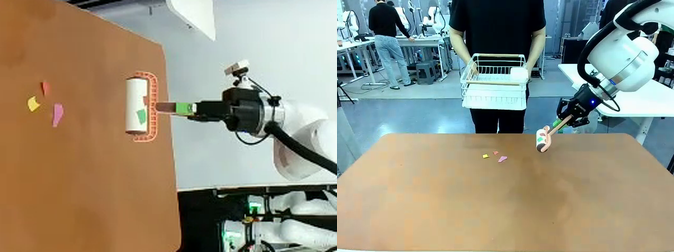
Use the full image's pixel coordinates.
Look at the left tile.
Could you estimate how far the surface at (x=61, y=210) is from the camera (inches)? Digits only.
28.7
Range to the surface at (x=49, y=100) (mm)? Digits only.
735
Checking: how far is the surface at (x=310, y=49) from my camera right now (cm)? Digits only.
179.3
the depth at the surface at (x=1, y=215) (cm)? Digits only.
59.5
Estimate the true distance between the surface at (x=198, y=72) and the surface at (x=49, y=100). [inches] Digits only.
49.0
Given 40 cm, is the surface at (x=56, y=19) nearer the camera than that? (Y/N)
N.
